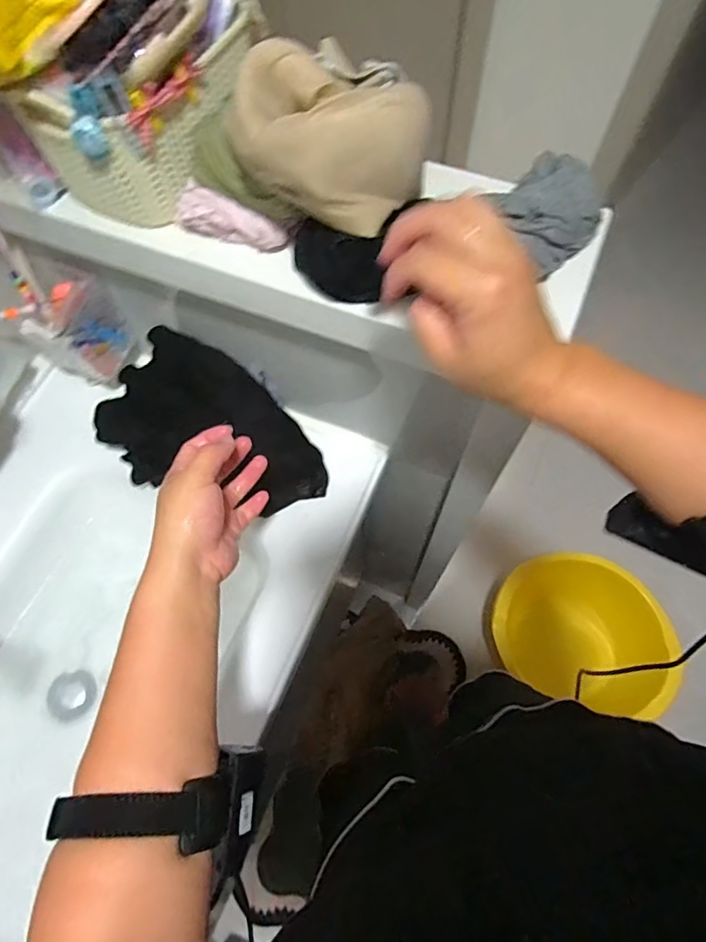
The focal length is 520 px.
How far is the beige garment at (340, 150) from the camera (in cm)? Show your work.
Edges: (228, 106), (422, 173)
Actual size ≈ 13.3 cm
Apparent size = sqrt((422 - 228)^2 + (173 - 106)^2) = 205 px
Depth = focal length * actual size / apparent size = 520 * 13.3 / 205 = 33.7 cm
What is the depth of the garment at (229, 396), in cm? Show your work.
Edges: (127, 366), (312, 499)
Actual size ≈ 25.9 cm
Apparent size = sqrt((312 - 127)^2 + (499 - 366)^2) = 228 px
Depth = focal length * actual size / apparent size = 520 * 25.9 / 228 = 59.1 cm
